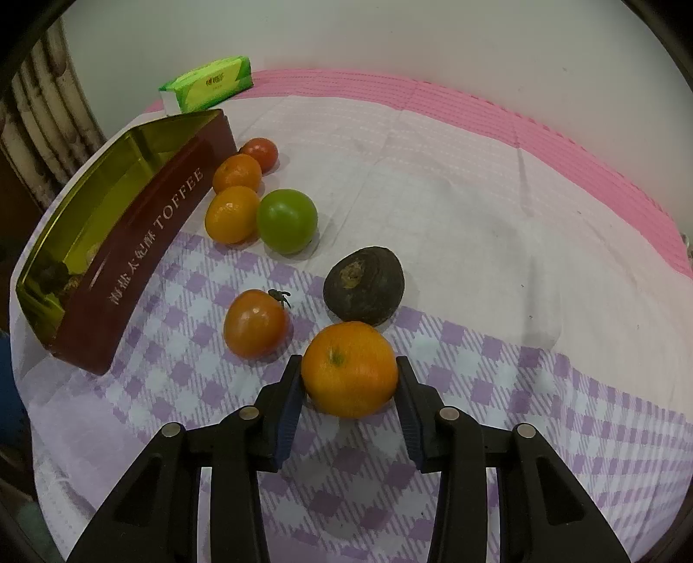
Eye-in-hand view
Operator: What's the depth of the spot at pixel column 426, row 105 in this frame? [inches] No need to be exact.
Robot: 11 in.
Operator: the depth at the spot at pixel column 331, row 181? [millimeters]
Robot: 190 mm.
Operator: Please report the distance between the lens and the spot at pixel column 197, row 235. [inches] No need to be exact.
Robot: 7 in.
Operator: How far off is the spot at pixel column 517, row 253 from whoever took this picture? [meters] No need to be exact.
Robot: 0.16 m.
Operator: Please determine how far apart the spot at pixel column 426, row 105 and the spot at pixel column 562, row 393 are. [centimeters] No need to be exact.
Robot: 34 cm.
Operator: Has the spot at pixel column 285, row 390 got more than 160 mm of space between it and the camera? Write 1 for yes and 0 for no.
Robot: 0
